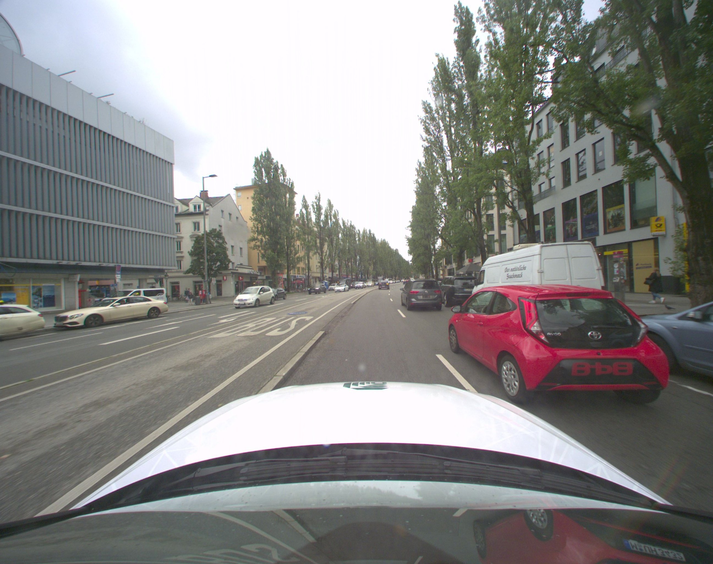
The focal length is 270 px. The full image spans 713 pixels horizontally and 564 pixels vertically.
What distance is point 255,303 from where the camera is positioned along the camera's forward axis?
20120 mm

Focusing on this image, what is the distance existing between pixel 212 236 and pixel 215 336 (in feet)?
154

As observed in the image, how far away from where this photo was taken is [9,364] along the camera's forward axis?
20.5 ft

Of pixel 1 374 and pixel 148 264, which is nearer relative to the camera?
pixel 1 374

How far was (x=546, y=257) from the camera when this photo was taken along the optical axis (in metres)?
7.58

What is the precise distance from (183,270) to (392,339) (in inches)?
2019

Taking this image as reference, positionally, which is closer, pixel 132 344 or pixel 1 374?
pixel 1 374

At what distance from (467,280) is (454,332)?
1042cm

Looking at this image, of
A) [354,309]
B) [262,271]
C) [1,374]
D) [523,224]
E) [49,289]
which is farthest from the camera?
[262,271]

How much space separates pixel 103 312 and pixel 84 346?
754cm

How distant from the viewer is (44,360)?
6579mm

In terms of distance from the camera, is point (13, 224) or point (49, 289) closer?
point (13, 224)

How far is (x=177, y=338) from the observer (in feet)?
25.5

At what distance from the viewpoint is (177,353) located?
5806mm

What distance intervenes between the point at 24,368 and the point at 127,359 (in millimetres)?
2648

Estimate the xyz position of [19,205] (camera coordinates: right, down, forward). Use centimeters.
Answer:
(-2737, -588, 2133)

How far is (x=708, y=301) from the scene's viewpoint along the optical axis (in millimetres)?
3715

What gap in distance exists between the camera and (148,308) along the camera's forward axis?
52.3ft

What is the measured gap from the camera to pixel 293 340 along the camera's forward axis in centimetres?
671

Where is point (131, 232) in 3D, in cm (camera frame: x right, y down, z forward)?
(-2512, -520, 2912)

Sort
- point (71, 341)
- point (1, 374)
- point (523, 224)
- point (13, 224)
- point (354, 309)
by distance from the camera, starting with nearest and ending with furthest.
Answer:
1. point (1, 374)
2. point (71, 341)
3. point (354, 309)
4. point (523, 224)
5. point (13, 224)

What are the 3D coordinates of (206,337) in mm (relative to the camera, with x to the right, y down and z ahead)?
(-4408, 1600, 7563)

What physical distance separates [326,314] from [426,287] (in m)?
5.03
